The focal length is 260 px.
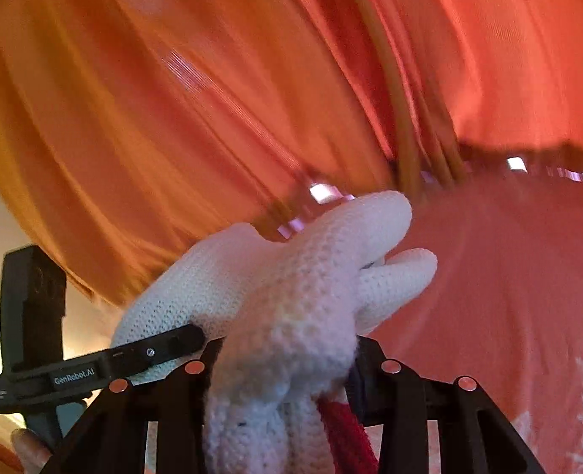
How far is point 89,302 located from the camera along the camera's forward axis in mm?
766

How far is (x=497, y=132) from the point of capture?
33.3 centimetres

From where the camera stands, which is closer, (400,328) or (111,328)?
(400,328)

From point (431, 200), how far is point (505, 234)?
16.4 centimetres

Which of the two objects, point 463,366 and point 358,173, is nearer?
point 463,366

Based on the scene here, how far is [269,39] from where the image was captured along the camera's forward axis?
0.30 meters

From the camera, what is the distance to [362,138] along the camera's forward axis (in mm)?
393

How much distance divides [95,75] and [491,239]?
0.71 m

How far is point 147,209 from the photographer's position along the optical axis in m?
0.56

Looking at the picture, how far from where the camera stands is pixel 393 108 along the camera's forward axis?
13.96 inches

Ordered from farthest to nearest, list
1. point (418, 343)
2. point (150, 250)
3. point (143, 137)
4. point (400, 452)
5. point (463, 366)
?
1. point (150, 250)
2. point (143, 137)
3. point (418, 343)
4. point (463, 366)
5. point (400, 452)

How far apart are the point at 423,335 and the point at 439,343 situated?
24 millimetres

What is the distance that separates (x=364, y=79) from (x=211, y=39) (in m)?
0.25

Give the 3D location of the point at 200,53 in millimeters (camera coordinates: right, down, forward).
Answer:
(-147, -303, 331)

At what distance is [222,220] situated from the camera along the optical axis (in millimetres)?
582

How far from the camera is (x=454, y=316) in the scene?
10.87 inches

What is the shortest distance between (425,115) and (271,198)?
1.170ft

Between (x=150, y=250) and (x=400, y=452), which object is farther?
(x=150, y=250)

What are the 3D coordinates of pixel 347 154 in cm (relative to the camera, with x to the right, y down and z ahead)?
(9.4, -13.9, 42.1)

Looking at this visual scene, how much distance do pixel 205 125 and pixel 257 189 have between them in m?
0.18

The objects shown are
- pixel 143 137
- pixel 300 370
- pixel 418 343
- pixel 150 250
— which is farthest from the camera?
pixel 150 250

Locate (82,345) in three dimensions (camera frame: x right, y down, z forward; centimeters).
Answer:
(-78.7, 39.5, 68.0)

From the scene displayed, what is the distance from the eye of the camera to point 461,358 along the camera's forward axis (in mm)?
233
